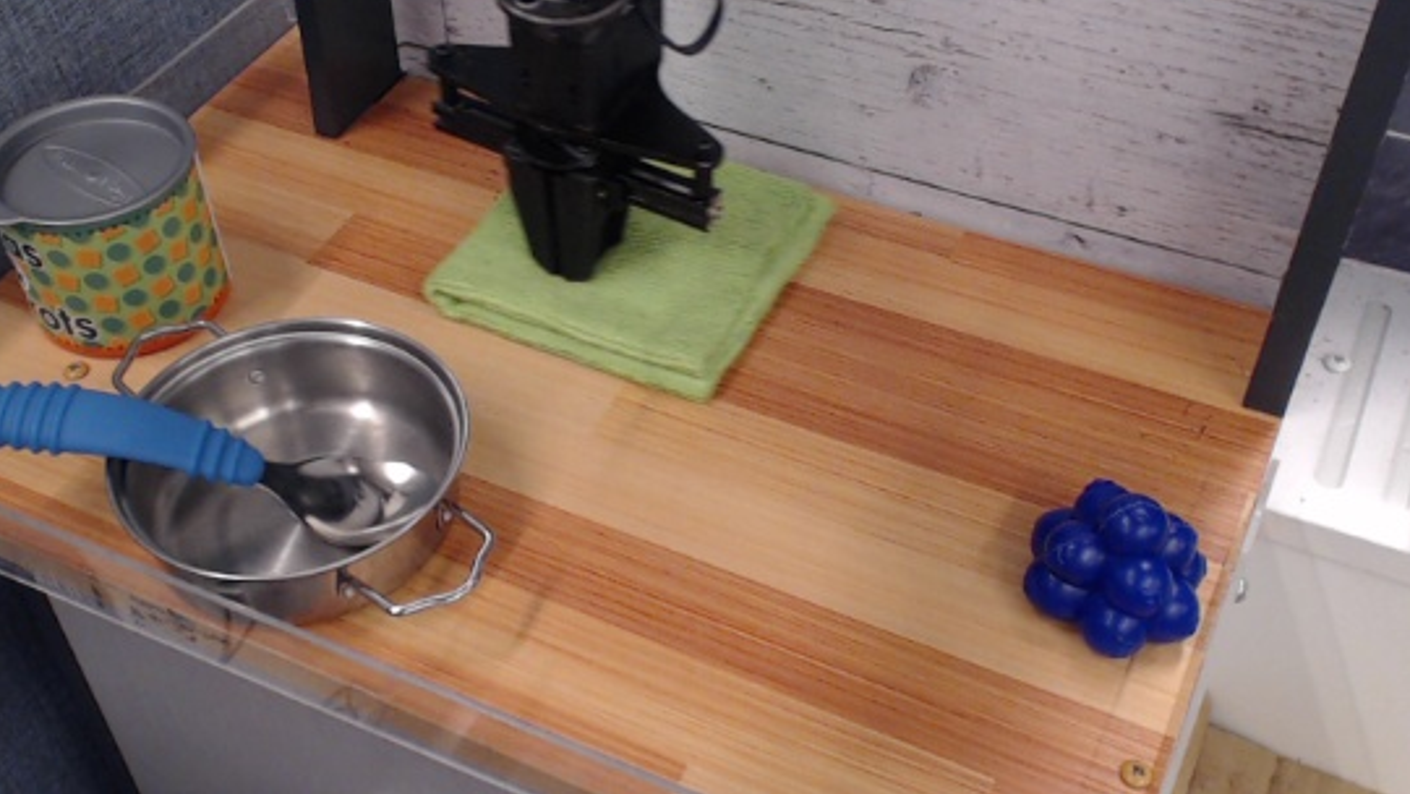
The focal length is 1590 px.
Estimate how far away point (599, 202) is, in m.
0.49
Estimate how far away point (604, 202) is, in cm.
49.2
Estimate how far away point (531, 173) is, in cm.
50.0
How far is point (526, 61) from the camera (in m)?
0.47
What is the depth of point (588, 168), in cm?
48.9
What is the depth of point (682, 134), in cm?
47.6
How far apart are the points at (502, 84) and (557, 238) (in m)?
0.06
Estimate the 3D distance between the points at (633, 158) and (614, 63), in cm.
3.4
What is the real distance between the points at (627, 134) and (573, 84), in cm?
2.3
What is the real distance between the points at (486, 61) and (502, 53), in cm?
0.6
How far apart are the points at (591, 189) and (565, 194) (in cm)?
3.4
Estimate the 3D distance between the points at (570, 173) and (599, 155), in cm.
1.1
